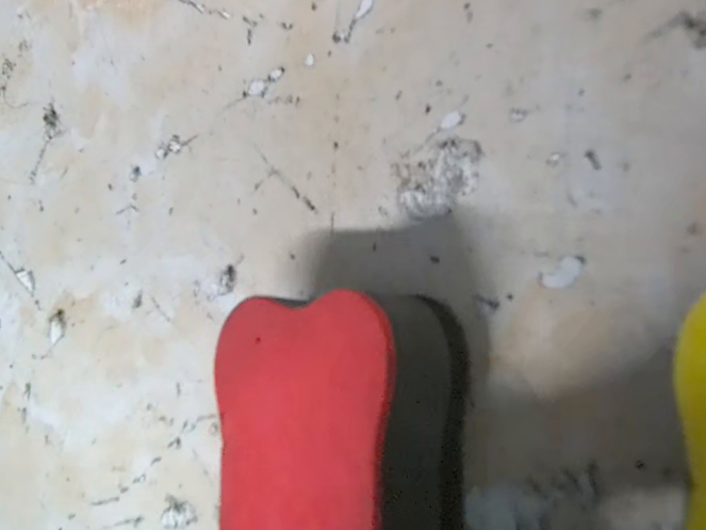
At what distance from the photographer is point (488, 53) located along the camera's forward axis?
11.0 cm

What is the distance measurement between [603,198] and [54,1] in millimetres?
131

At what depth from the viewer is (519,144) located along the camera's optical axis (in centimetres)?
10.9

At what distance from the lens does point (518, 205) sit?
0.109 metres

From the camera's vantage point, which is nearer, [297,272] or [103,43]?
[297,272]

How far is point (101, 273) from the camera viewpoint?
161 millimetres

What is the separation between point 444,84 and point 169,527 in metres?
0.103

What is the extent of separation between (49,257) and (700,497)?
0.146m

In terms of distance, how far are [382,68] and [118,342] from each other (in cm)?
8.4

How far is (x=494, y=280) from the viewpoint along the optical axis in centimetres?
11.2

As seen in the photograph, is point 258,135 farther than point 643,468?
Yes

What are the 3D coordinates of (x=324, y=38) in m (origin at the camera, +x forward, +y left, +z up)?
(0.125, 0.005, 0.038)

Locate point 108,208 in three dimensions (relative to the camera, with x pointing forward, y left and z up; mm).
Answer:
(159, 54, 12)

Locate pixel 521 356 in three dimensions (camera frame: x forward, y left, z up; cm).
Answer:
(11.1, -2.6, -1.3)

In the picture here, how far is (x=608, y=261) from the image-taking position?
10.3 centimetres

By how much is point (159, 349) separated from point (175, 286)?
0.014 metres

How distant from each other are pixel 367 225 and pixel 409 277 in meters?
0.011

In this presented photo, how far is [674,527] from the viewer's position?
10.1 centimetres

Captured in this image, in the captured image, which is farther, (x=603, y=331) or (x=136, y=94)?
(x=136, y=94)

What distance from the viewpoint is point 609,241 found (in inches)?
4.04

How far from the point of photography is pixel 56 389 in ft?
0.566

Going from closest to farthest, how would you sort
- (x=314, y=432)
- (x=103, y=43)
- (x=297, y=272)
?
(x=314, y=432) → (x=297, y=272) → (x=103, y=43)

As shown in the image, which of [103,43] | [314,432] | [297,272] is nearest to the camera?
[314,432]
